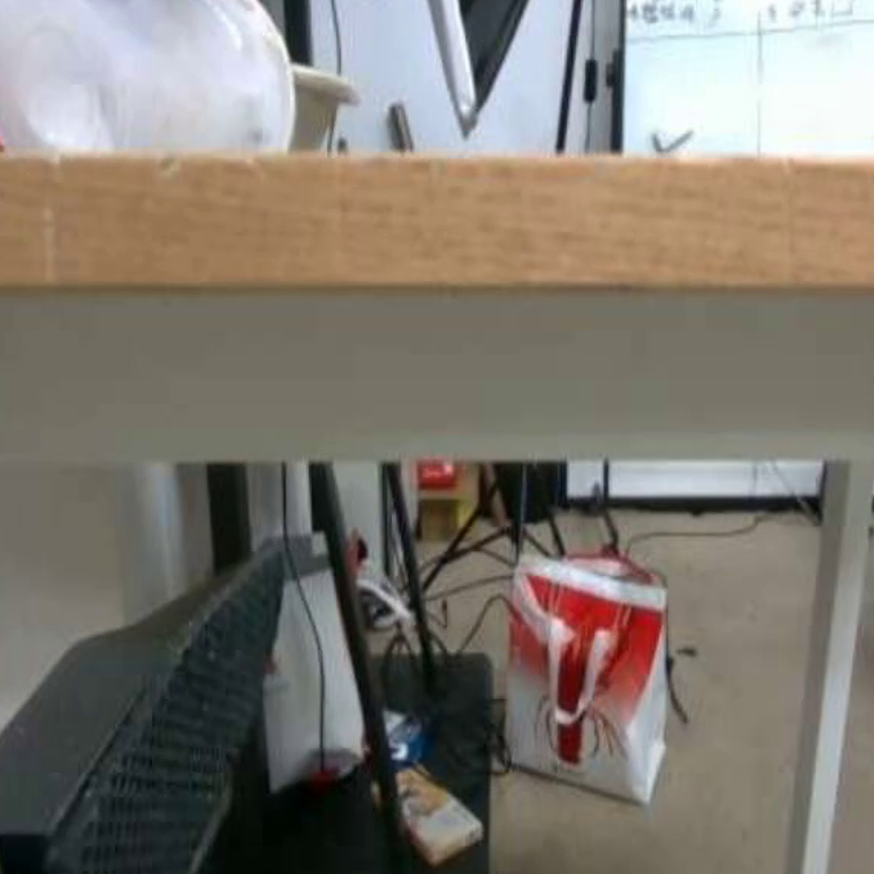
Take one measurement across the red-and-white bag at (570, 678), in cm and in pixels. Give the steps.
True span ≈ 29.7 cm
Edge pixels: (509, 678), (665, 678)
Span in pixels = 665 - 509 = 156 px
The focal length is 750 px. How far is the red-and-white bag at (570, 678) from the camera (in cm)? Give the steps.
Depth = focal length · true span / span in pixels = 750 · 29.7 / 156 = 142.8 cm
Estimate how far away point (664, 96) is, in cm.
247.0
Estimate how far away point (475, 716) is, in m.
1.47
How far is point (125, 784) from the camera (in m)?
0.07
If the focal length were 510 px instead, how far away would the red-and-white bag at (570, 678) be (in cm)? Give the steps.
Depth = focal length · true span / span in pixels = 510 · 29.7 / 156 = 97.1 cm
